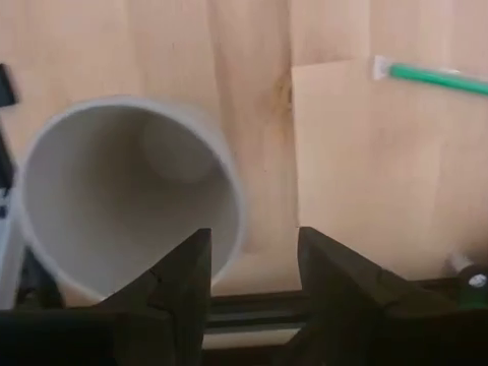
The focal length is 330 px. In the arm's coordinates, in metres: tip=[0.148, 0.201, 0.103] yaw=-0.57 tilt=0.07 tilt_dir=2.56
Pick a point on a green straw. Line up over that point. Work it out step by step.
Green straw: at (463, 83)
Spot straight below the gripper: (255, 151)
Offset right in the picture ≈ 0.123 m
Offset up in the picture ≈ 0.045 m
Picture right, in the arm's axes = (cos(yaw), sin(yaw)) = (cos(-0.57), sin(-0.57)) = (0.842, -0.540)
Picture up, in the arm's axes = (-sin(yaw), cos(yaw)) = (0.540, 0.842)
Move = offset right × picture right + offset up × picture up = 0.123 × (0.842, -0.540) + 0.045 × (0.540, 0.842) = (0.128, -0.029) m
Target = tip + move = (0.148, 0.201) + (0.128, -0.029) = (0.276, 0.172) m
Distance to move = √(0.128² + (-0.029)²) = 0.131 m
Lined up to begin with (within 0.02 m)? 0.131 ≥ 0.02, so no
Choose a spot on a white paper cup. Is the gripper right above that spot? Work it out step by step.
White paper cup: at (132, 193)
Spot straight below the gripper: (255, 151)
Offset right in the picture ≈ -0.072 m
Offset up in the picture ≈ -0.016 m
Picture right, in the arm's axes = (cos(yaw), sin(yaw)) = (cos(-0.57), sin(-0.57)) = (0.842, -0.540)
Picture up, in the arm's axes = (-sin(yaw), cos(yaw)) = (0.540, 0.842)
Move = offset right × picture right + offset up × picture up = -0.072 × (0.842, -0.540) + (-0.016) × (0.540, 0.842) = (-0.069, 0.025) m
Target = tip + move = (0.148, 0.201) + (-0.069, 0.025) = (0.079, 0.226) m
Distance to move = √((-0.069)² + 0.025²) = 0.073 m
Lined up (within 0.02 m)? 0.073 ≥ 0.02, so no
